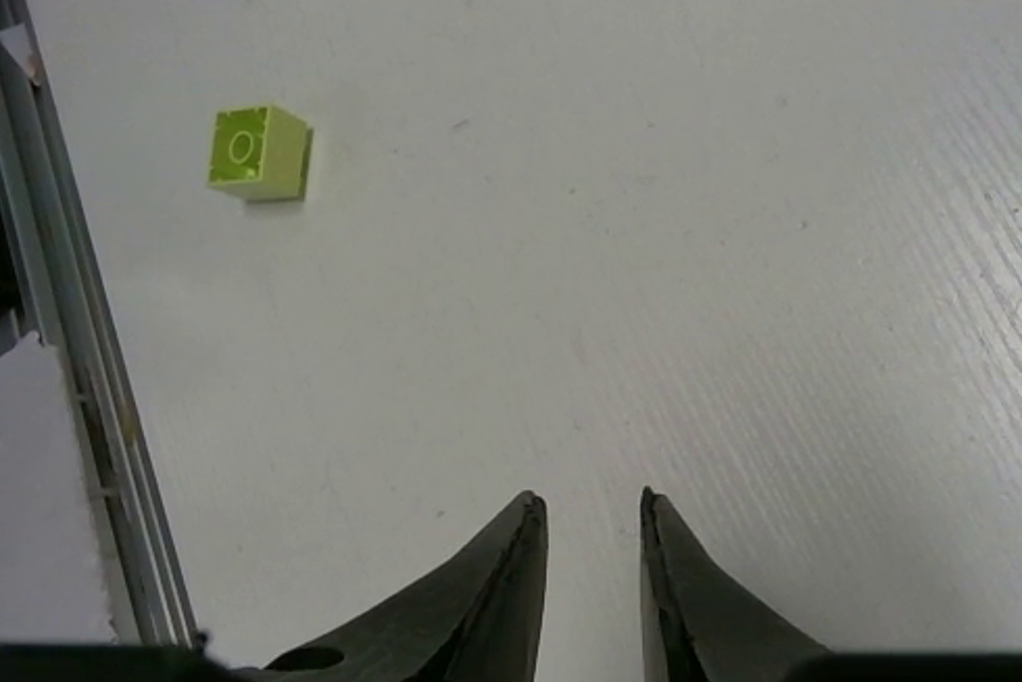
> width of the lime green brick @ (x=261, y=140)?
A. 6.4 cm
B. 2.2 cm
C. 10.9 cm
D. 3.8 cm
D
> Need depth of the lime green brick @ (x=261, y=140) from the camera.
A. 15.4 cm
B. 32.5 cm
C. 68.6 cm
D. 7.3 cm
B
